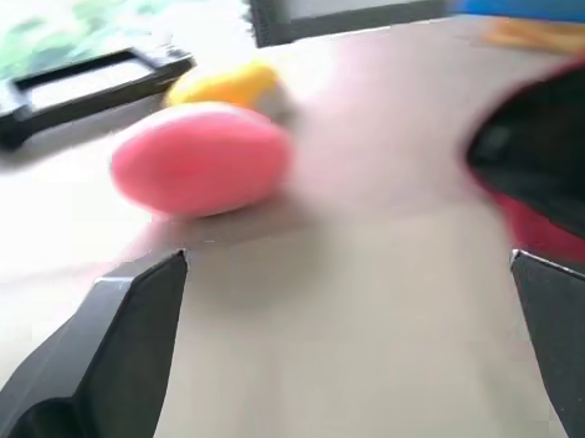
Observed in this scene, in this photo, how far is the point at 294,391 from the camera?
181mm

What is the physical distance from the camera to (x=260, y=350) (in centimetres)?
20.2

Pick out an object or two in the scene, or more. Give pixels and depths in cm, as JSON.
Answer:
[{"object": "pink rounded toy", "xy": [201, 159], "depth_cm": 24.9}]

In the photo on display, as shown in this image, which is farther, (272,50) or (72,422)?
(272,50)

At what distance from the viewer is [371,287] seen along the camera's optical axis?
21.9cm

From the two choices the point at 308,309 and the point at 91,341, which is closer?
the point at 91,341

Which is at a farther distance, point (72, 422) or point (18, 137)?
point (18, 137)

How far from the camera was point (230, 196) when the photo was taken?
261mm

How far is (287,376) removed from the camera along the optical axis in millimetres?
188

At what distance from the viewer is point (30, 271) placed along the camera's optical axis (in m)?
0.288

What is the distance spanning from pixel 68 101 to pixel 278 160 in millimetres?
261

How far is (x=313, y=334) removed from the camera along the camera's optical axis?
0.204 metres

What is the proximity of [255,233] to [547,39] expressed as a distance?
32.0 cm

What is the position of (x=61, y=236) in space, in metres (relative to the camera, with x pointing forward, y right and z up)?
(0.313, -0.146, -0.011)

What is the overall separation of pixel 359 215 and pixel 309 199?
0.035 meters

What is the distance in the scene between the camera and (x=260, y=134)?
0.254m

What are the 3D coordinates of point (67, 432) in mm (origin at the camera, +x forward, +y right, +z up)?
(62, -29, -27)

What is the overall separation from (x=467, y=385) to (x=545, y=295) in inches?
3.67
